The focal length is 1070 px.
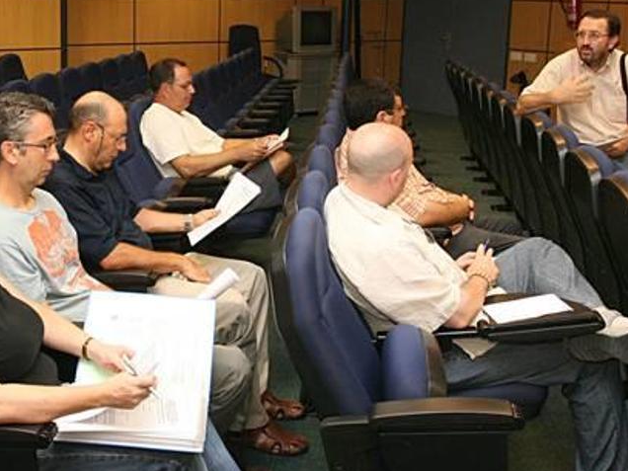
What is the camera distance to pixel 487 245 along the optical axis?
4.00m

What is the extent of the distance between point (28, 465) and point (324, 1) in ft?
42.0

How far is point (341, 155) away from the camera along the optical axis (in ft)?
13.7

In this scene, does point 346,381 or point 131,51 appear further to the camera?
point 131,51

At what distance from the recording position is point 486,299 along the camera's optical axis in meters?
2.99

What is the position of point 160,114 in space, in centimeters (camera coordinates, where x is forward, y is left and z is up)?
(542, 78, 61)

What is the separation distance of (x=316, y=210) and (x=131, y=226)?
1313 millimetres

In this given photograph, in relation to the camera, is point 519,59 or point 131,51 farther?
point 519,59

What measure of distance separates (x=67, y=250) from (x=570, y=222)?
2.03 m

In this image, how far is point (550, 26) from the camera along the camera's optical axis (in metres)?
13.3

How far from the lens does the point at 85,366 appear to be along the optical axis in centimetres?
254

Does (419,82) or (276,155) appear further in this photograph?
(419,82)

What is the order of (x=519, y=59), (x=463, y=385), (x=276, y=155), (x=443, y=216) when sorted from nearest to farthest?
(x=463, y=385)
(x=443, y=216)
(x=276, y=155)
(x=519, y=59)

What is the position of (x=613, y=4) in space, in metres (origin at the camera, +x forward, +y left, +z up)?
(11.67, -3.25, 2.50)

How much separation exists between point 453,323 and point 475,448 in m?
0.63

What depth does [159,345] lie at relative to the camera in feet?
8.38

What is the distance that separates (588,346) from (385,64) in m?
12.7

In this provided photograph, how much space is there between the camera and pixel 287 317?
2.21 meters

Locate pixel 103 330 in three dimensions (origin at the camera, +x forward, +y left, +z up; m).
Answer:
(2.61, 0.51, -0.23)

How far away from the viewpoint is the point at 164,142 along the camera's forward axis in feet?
17.3

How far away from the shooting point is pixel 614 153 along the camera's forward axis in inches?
220

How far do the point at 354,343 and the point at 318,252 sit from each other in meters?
0.23

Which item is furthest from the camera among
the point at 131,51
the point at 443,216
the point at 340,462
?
the point at 131,51
